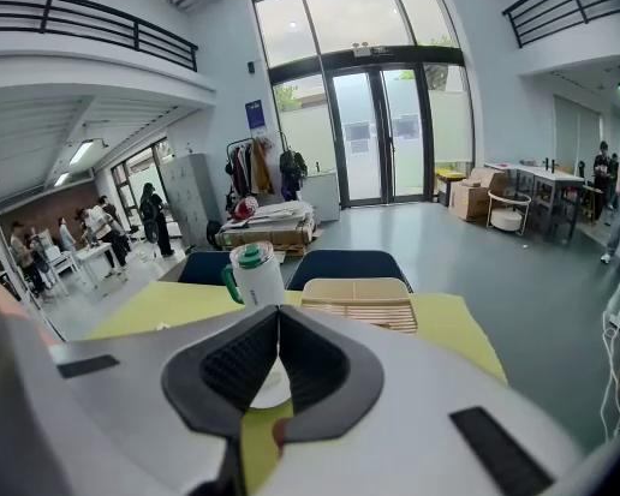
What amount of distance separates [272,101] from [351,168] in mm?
1804

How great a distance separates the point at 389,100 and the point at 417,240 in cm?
231.4

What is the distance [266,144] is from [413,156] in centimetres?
251.8

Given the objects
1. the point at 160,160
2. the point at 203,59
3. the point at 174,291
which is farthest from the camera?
the point at 160,160

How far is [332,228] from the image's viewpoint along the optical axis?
2.681 m

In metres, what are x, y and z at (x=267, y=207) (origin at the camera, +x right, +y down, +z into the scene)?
(-0.577, -0.553, 2.376)

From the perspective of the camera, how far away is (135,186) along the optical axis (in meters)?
3.605

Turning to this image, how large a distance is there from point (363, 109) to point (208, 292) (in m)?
3.336

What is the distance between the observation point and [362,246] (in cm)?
217.4

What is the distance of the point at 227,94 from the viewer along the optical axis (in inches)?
88.17

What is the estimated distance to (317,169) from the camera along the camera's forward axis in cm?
299.2

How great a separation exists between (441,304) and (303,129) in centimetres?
319.4

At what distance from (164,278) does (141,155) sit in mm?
3692

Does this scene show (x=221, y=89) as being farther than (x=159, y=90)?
Yes

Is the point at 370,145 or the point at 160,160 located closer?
the point at 370,145

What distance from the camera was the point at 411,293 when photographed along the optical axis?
515 millimetres

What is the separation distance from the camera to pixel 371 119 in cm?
255.1

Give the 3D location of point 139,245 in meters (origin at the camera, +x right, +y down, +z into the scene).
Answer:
(-4.598, 0.096, 3.723)

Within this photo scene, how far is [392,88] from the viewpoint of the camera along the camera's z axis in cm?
224.1

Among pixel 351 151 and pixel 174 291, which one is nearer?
pixel 174 291

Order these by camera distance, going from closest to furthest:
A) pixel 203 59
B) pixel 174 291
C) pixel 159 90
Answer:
pixel 174 291 < pixel 159 90 < pixel 203 59

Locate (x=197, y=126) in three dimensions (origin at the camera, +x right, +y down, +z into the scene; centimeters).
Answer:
(-208.6, -227.0, 254.7)

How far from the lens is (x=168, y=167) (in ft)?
8.500
